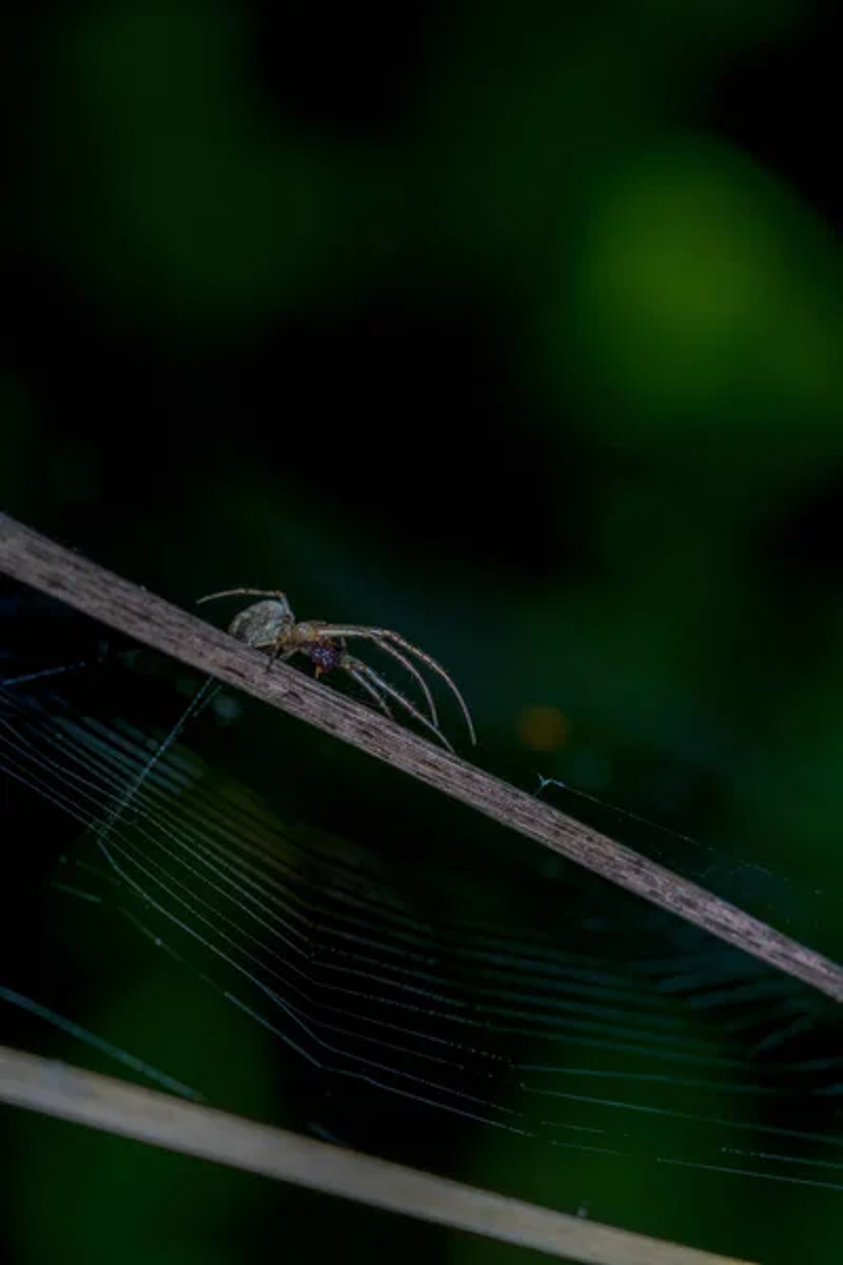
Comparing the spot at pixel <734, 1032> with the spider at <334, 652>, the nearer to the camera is the spot at pixel <734, 1032>.
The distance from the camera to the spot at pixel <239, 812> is 7.1 centimeters.
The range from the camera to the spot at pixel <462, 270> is 8.1 centimeters.
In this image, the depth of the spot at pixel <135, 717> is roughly 7.1 centimeters.
